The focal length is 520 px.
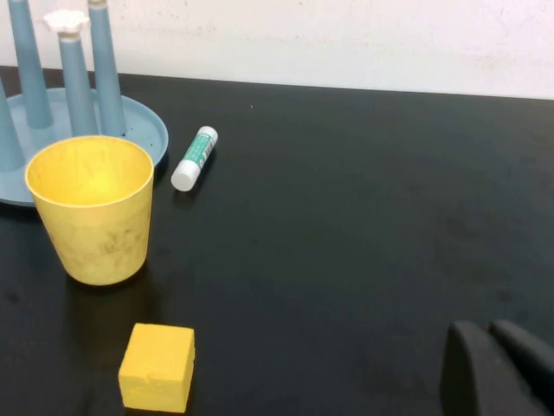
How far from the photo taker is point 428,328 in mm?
378

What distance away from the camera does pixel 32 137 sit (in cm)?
51.4

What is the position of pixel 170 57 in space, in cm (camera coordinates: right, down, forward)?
(-12.6, -20.0, 66.9)

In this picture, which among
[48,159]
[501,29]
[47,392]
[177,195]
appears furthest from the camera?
[501,29]

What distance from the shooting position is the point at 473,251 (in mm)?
450

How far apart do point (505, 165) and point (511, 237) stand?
12.1cm

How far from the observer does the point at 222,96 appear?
0.62m

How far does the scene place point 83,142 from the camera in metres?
0.38

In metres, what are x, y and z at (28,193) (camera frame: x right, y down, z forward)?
(-0.205, -0.018, 0.448)

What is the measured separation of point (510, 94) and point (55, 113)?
1.907 feet

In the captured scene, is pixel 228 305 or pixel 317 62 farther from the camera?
pixel 317 62

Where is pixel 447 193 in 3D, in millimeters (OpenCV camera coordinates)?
(173, -21, 511)

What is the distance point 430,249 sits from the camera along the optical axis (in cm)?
44.5

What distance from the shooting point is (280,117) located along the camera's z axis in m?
0.60

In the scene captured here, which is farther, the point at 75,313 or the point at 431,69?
the point at 431,69

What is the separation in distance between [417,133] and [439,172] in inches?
3.14

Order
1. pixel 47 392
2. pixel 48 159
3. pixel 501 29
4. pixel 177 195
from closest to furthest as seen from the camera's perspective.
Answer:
pixel 47 392, pixel 48 159, pixel 177 195, pixel 501 29

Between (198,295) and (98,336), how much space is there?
0.07 m

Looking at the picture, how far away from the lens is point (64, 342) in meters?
0.34

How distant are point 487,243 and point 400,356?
161mm

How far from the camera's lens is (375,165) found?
539 millimetres

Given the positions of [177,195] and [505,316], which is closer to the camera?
[505,316]

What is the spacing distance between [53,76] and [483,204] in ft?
1.64
